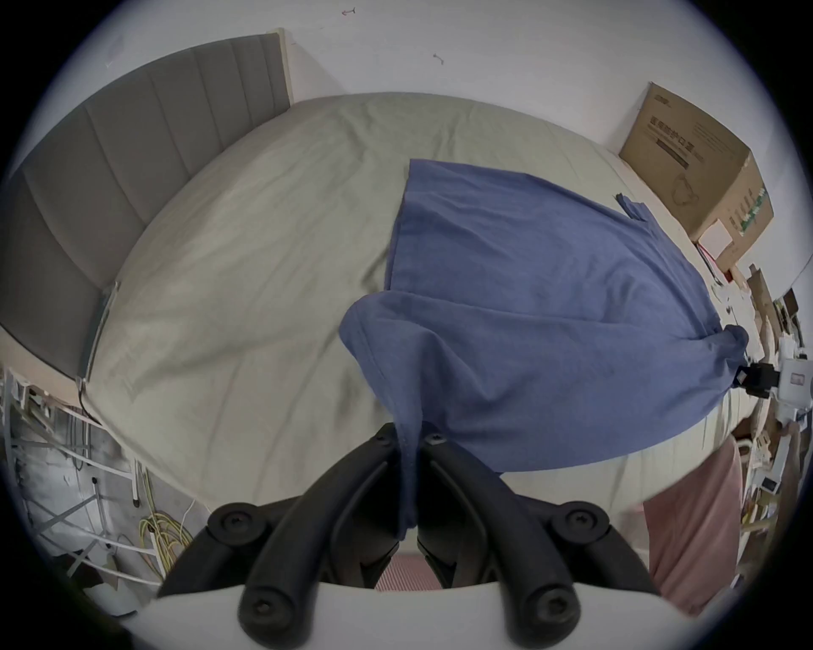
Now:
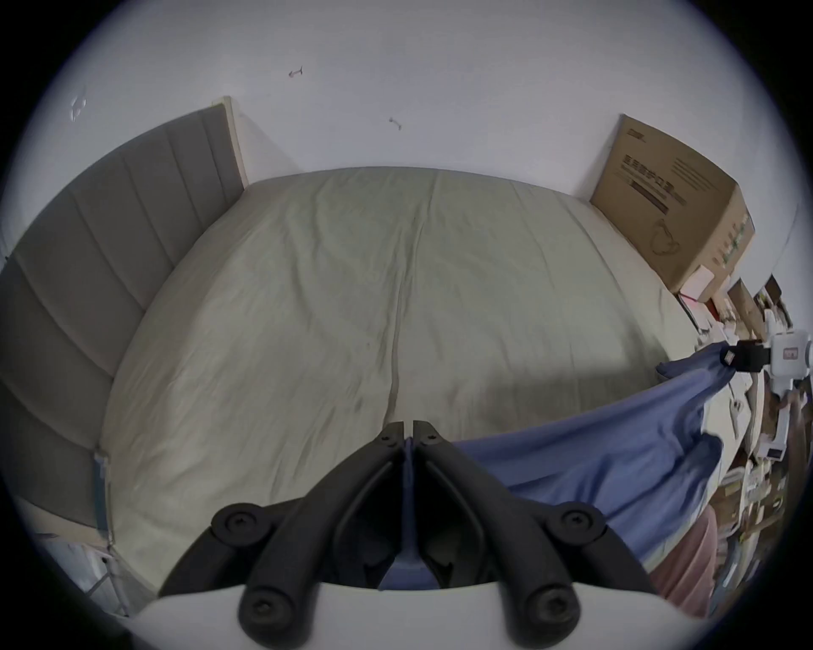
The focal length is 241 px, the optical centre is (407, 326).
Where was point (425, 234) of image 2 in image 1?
[461, 126]
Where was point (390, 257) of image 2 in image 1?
[431, 132]
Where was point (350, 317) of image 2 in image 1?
[396, 153]
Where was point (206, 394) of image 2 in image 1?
[253, 197]
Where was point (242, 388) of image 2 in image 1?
[292, 188]
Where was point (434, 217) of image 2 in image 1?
[470, 121]
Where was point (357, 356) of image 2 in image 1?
[401, 169]
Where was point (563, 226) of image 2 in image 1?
[587, 155]
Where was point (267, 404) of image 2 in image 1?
[314, 193]
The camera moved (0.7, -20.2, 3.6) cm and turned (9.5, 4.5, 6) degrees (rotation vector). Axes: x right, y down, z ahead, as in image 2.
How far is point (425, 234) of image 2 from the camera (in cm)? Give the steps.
Same point in image 1: (461, 126)
Lens distortion: too large to triangulate
Estimated depth ≈ 44.9 cm
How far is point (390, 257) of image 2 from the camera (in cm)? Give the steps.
Same point in image 1: (431, 132)
Lens distortion: too large to triangulate
Estimated depth ≈ 39.8 cm
